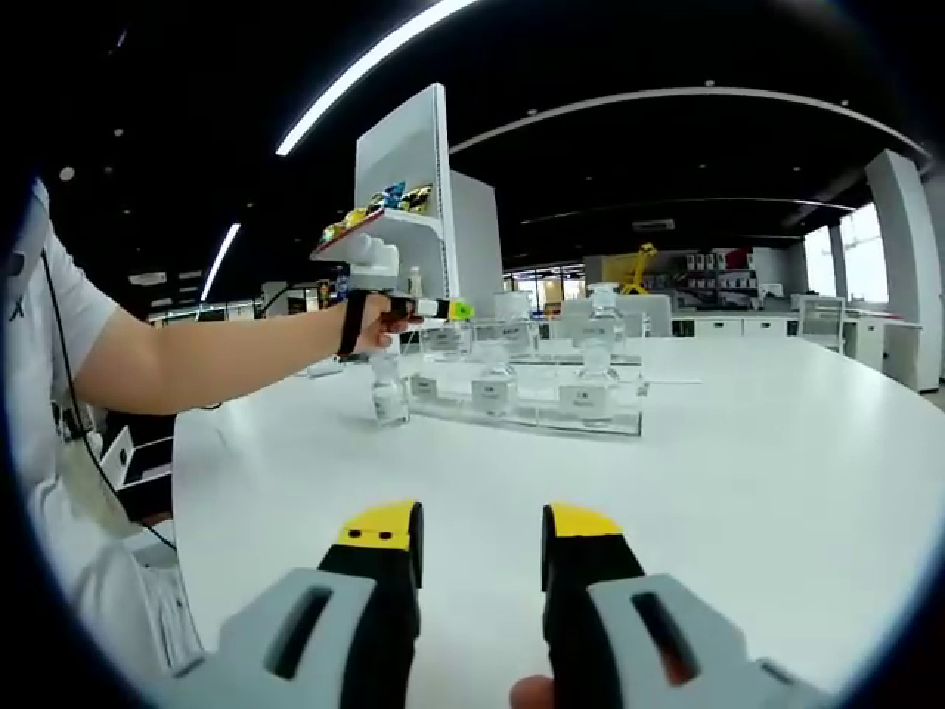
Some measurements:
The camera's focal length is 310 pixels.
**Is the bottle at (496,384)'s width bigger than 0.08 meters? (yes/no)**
No

